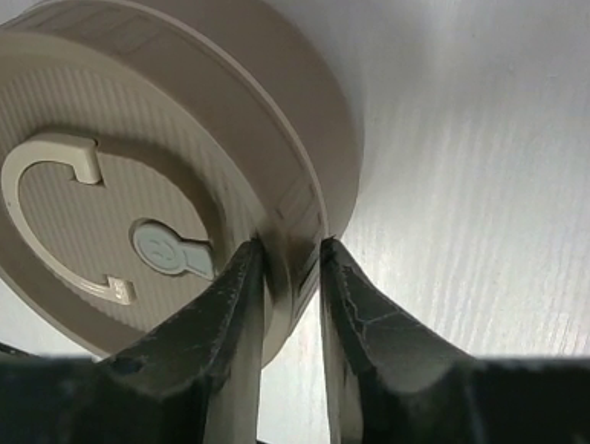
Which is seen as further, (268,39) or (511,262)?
(511,262)

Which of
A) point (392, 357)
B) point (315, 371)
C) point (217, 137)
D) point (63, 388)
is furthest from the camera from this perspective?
point (315, 371)

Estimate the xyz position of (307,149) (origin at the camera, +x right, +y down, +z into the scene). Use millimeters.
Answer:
(3, -18, 145)

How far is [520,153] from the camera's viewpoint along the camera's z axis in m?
0.166

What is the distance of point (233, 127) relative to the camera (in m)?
0.131

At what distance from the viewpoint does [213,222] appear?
0.148m

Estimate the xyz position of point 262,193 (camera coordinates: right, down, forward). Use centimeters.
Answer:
(-0.7, -0.6, 13.3)

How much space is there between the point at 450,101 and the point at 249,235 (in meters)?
0.068

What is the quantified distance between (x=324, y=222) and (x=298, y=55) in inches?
1.76

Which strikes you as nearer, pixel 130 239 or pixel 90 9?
pixel 90 9

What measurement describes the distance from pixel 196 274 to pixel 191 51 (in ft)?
0.194

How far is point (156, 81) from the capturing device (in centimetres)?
12.7

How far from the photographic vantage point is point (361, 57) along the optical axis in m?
0.168

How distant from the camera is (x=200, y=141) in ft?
0.429

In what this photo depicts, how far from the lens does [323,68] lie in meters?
0.167

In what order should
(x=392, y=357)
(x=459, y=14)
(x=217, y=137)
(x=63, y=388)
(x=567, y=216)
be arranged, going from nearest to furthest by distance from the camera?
(x=63, y=388), (x=392, y=357), (x=217, y=137), (x=459, y=14), (x=567, y=216)

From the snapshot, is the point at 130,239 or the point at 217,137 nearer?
the point at 217,137

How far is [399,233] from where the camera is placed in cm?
20.0

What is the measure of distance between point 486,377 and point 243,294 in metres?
0.074

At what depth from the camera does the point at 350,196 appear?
0.594 ft

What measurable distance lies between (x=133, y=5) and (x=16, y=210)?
7.5cm

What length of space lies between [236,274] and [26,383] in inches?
3.21

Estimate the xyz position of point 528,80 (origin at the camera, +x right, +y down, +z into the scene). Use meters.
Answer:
(0.061, -0.037, 0.153)
